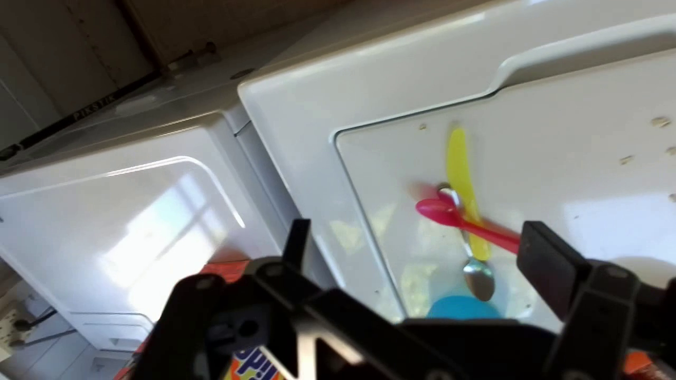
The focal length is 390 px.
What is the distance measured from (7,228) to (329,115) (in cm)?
76.9

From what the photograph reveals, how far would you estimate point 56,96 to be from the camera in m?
1.21

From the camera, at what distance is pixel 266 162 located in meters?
0.56

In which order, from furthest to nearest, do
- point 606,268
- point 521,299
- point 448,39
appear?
1. point 521,299
2. point 448,39
3. point 606,268

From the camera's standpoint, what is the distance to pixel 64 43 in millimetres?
1261

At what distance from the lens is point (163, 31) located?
1521 mm

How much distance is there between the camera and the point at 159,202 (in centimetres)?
59.5

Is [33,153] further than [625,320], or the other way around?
[33,153]

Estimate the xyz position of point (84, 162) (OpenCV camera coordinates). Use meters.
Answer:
(-0.389, -0.045, 0.590)

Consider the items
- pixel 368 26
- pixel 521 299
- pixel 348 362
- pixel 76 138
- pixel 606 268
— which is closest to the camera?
pixel 348 362

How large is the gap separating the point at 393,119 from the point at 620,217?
251 millimetres

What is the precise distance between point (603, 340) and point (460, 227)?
1.204ft

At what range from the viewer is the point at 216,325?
98 millimetres

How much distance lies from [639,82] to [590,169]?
0.287ft

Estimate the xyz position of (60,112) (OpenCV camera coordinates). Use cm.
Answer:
(-87.4, -24.7, 121.2)

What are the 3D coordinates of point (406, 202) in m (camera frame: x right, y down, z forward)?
(0.079, 0.013, 0.459)

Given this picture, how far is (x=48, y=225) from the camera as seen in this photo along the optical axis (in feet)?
2.40

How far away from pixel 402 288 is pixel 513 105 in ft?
0.97

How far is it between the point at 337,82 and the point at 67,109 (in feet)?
3.96

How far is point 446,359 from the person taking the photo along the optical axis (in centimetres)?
7.4

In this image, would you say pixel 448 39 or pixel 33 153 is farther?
pixel 33 153

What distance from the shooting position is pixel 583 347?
7.7 centimetres

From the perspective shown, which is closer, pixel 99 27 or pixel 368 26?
pixel 368 26
